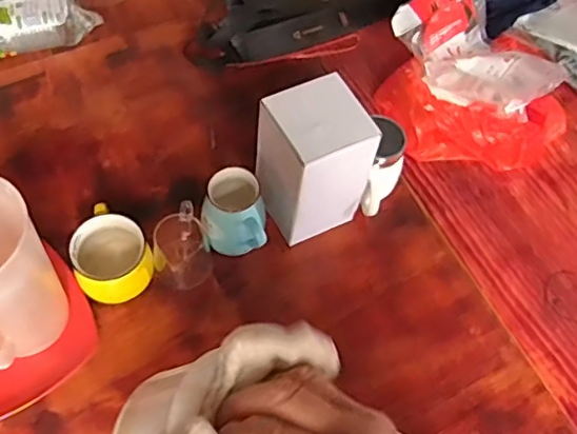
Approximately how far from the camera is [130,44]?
99.6 centimetres

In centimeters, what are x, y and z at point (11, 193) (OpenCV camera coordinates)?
(-26.8, -2.3, 59.3)

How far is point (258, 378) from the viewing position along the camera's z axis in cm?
31.7

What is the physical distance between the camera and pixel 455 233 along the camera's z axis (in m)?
0.87

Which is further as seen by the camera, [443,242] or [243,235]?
[443,242]

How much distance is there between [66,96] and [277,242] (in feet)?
1.33

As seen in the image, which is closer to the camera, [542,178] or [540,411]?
[540,411]

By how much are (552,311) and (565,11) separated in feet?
1.85

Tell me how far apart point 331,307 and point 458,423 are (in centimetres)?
20.5

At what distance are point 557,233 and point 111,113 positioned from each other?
2.248 ft

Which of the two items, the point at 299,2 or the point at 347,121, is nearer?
the point at 347,121

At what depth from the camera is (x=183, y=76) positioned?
966 mm

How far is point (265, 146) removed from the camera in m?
0.76

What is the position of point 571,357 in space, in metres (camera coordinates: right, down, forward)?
(0.367, 0.183, 0.797)

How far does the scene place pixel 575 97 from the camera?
998 mm

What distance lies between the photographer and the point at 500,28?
3.466 feet

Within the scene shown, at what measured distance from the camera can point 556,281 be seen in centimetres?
84.3

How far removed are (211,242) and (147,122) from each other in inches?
9.49

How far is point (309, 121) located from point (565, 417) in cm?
48.2

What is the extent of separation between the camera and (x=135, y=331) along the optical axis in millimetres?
769

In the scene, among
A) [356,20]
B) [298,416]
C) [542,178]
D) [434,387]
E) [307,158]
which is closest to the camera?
[298,416]

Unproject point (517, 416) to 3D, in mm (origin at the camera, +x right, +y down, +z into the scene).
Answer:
(278, 243, 745)

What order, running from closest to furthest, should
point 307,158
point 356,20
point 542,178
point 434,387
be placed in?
point 307,158, point 434,387, point 542,178, point 356,20
